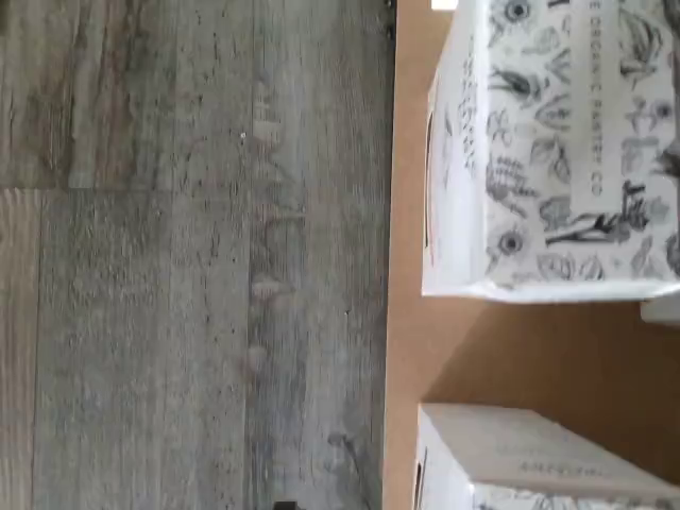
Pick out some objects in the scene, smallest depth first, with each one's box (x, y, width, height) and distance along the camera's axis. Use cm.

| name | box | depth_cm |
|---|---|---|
| white patterned box | [423, 0, 257, 303] | 19.2 |
| white patterned box | [413, 405, 267, 105] | 22.3 |

